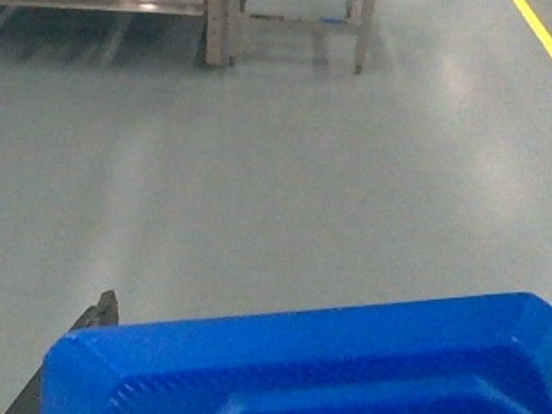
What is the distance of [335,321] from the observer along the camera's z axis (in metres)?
0.066

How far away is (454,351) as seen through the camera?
6.5 cm

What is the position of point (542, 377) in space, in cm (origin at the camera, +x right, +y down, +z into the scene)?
(2.3, 1.5, 6.5)

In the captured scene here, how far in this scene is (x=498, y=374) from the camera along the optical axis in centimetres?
6.4

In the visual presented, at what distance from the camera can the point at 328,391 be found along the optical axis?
61 mm

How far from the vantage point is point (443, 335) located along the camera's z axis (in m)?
0.066

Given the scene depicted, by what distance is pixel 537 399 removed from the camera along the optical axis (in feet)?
0.211

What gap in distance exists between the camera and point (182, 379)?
62 millimetres

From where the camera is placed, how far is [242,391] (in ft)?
0.203

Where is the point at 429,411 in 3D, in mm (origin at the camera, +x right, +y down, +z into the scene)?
(13, 17, 62)

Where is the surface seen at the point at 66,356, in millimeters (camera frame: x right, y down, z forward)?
(-20, 14, 66)

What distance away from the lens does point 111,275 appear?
1647 millimetres
